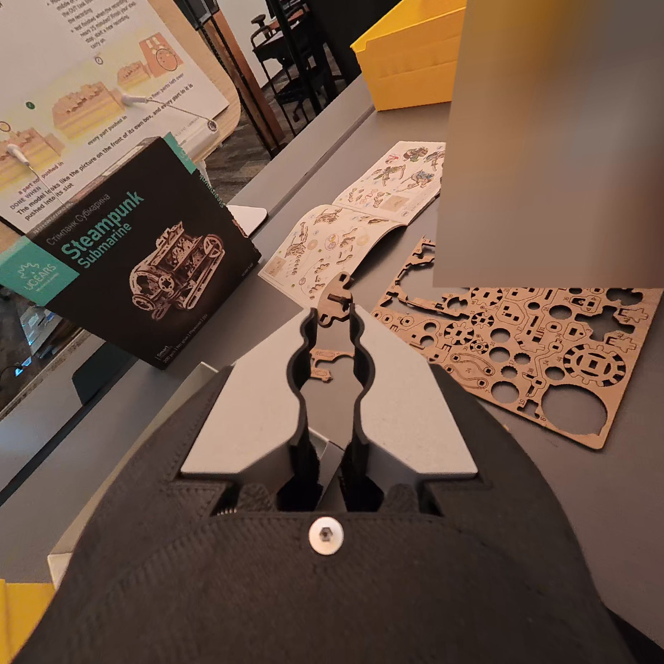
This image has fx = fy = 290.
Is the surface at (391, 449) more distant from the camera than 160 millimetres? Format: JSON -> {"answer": false}
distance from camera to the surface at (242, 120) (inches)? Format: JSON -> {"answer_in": 157.3}
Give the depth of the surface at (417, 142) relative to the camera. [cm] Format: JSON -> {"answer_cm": 42.4}
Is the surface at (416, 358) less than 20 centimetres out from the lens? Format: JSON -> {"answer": true}
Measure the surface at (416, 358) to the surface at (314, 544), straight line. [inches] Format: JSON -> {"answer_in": 2.5}
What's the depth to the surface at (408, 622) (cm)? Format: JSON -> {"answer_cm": 4.0}
